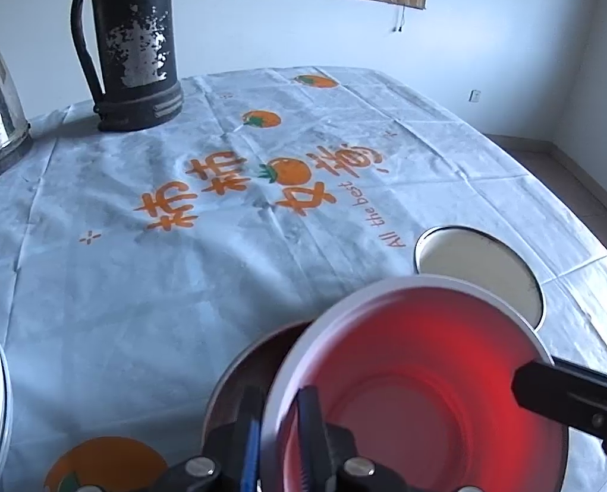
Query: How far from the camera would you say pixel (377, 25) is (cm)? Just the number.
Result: 172.6
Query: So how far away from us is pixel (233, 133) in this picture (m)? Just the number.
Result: 0.453
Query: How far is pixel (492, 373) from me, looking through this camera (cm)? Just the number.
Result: 12.9
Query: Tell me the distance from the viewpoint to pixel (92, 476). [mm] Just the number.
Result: 149
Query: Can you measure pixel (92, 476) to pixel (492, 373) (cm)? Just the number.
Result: 21.5
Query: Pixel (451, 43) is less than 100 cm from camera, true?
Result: Nope
